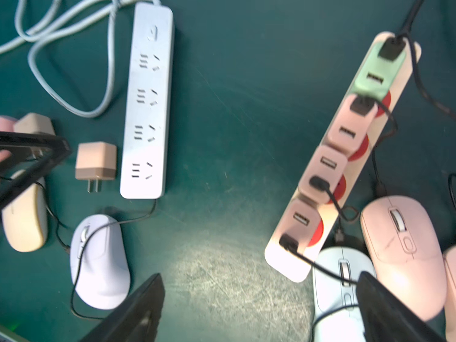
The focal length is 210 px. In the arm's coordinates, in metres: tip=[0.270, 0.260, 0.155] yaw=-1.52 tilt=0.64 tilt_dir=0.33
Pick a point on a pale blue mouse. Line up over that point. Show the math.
Pale blue mouse: pixel (333, 333)
Going straight down, the gripper lands at: (283, 245)
Error right in the image ≈ 0.044 m
Error up in the image ≈ -0.072 m
Image right, in the arm's axes = (cos(yaw), sin(yaw)) = (cos(-1.52), sin(-1.52)) = (0.051, -0.999)
Image up, in the arm's axes = (-sin(yaw), cos(yaw)) = (0.999, 0.051)
Move = error right × image right + error up × image up = 0.044 × (0.051, -0.999) + (-0.072) × (0.999, 0.051) = (-0.070, -0.048) m
New position = tip + move = (0.270, 0.260) + (-0.070, -0.048) = (0.200, 0.212) m
Length of the move = √((-0.070)² + (-0.048)²) = 0.085 m
Already lined up (within 0.02 m)? 0.085 ≥ 0.02, so no
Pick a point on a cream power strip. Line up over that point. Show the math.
Cream power strip: pixel (286, 269)
Going straight down, the gripper lands at: (283, 245)
Error right in the image ≈ 0.003 m
Error up in the image ≈ -0.022 m
Image right, in the arm's axes = (cos(yaw), sin(yaw)) = (cos(-1.52), sin(-1.52)) = (0.051, -0.999)
Image up, in the arm's axes = (-sin(yaw), cos(yaw)) = (0.999, 0.051)
Move = error right × image right + error up × image up = 0.003 × (0.051, -0.999) + (-0.022) × (0.999, 0.051) = (-0.022, -0.004) m
New position = tip + move = (0.270, 0.260) + (-0.022, -0.004) = (0.248, 0.256) m
Length of the move = √((-0.022)² + (-0.004)²) = 0.022 m
Already lined up (within 0.02 m)? 0.022 ≥ 0.02, so no
